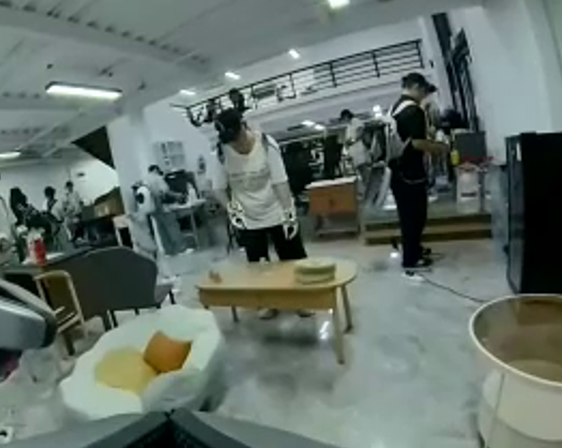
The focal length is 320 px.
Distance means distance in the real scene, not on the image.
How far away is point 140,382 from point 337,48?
6.04 metres

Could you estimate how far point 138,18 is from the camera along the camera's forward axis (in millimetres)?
2837

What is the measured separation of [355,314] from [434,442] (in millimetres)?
1219

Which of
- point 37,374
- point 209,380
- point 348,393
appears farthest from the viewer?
point 37,374

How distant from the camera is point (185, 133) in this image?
557.0cm

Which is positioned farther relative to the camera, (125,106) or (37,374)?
(125,106)

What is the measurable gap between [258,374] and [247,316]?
2.658ft

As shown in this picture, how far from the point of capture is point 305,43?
13.805 ft

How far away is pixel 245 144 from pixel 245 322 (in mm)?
1287

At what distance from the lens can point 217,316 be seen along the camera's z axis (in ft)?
8.29

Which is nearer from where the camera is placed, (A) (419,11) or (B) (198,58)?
(A) (419,11)

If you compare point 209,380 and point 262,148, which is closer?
point 209,380

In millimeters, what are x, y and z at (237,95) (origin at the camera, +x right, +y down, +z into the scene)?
(-658, -2168, 5304)

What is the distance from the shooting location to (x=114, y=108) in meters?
4.91

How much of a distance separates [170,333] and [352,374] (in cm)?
97.3

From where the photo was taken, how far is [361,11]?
386.1cm

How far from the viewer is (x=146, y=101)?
483.6cm

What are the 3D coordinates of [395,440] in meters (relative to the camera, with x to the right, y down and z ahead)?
(0.497, 0.818, 1.148)

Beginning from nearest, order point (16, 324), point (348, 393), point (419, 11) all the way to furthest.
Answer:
point (16, 324)
point (348, 393)
point (419, 11)

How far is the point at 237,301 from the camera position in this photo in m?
1.84

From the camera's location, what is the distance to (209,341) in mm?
1403

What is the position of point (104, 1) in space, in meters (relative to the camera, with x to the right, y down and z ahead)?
(-1.421, -2.071, 2.313)

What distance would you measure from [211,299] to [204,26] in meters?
3.26
